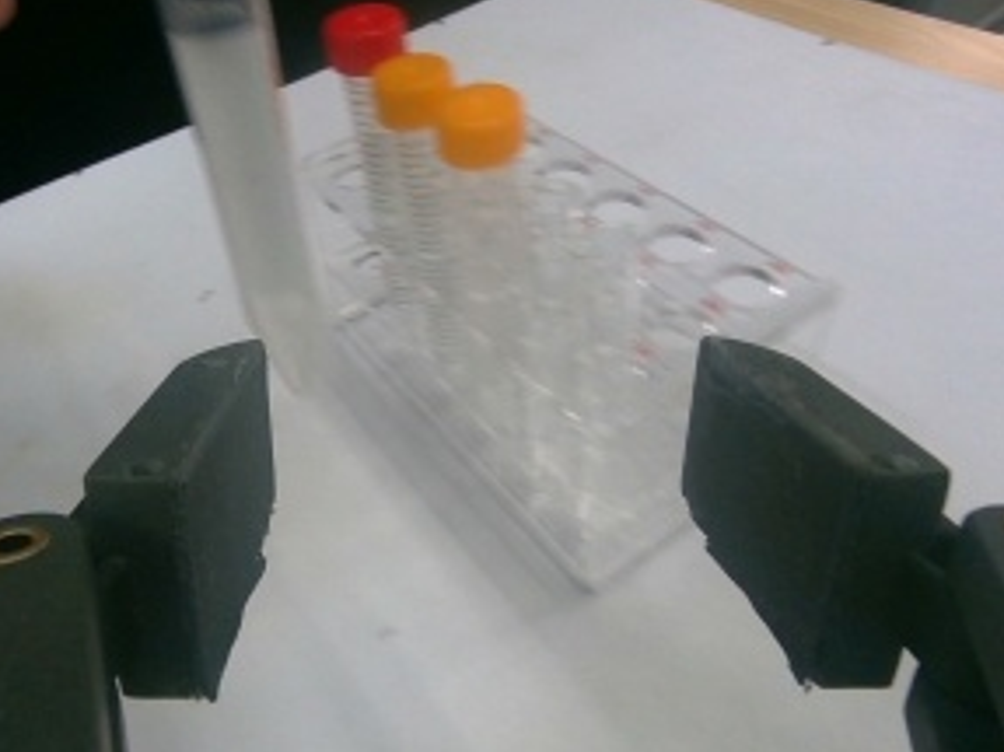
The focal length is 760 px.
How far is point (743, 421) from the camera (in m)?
0.09
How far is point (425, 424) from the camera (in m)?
0.27
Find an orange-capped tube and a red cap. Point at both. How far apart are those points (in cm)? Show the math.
Orange-capped tube: pixel (407, 78), depth ≈ 18.5 cm
Red cap: pixel (362, 26), depth ≈ 19.6 cm
Offset across the image ≈ 2.2 cm
Depth offset = 19.6 - 18.5 = 1.1 cm
Straight-line distance = sqrt(offset across the image^2 + depth offset^2) = sqrt(2.2^2 + 1.1^2) = 2.5 cm
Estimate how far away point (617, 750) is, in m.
0.19
